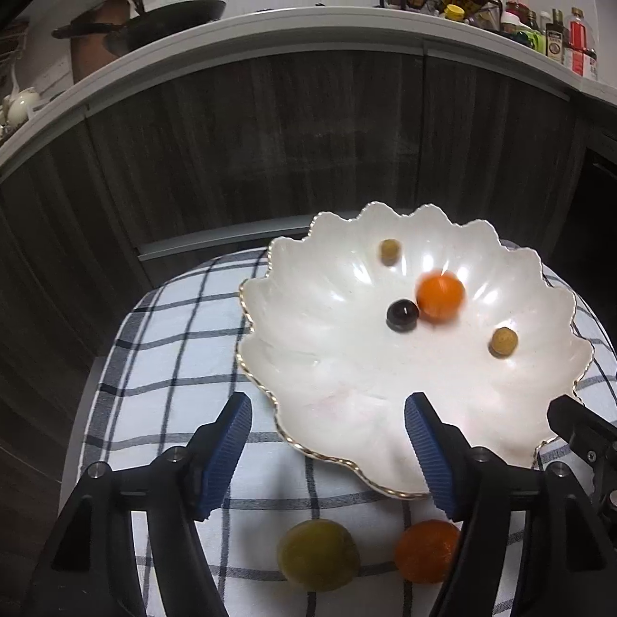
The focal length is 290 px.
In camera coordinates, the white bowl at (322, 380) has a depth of twenty-three centimetres.
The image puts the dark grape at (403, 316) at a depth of twenty-five centimetres.
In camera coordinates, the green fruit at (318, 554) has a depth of twelve centimetres.
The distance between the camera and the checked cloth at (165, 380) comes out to twenty-four centimetres.
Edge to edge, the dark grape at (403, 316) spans three centimetres.
